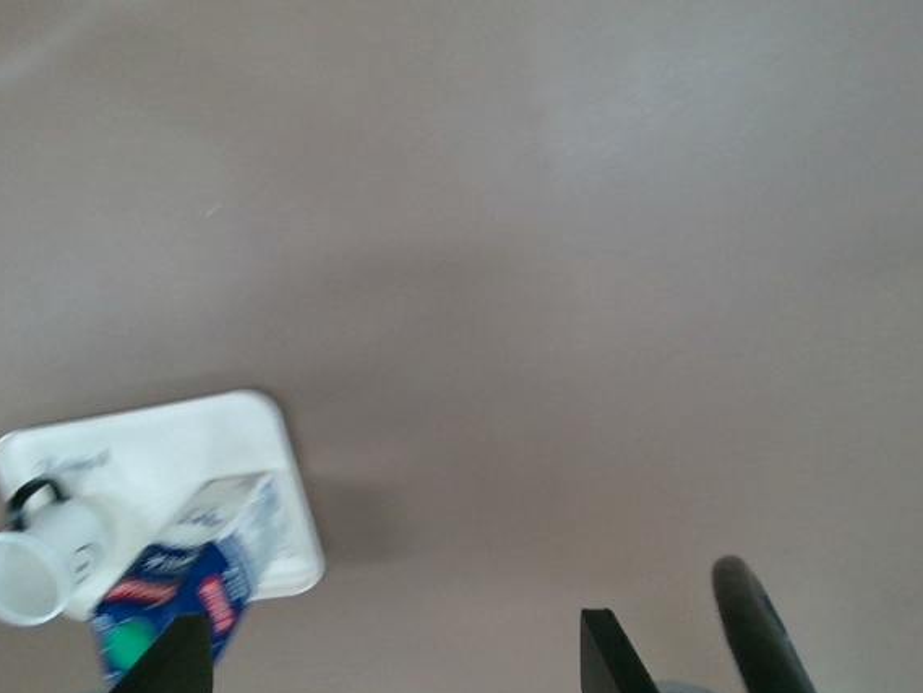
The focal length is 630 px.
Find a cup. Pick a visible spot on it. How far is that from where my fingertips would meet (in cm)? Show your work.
Where the fingertips would meet: at (395, 620), depth ≈ 16.4 cm
Cup: at (23, 572), depth ≈ 57.0 cm
Ahead = object depth − fingertip depth = 57.0 − 16.4 = 40.6 cm
Right of the fingertips ≈ -36.8 cm
Down from the fingertips ≈ 10.5 cm
Straight-line distance = √(ahead² + right² + down²) = √(40.6² + (-36.8)² + 10.5²) = 55.8 cm
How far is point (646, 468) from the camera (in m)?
0.578
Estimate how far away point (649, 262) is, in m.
0.520
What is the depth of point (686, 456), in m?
0.570
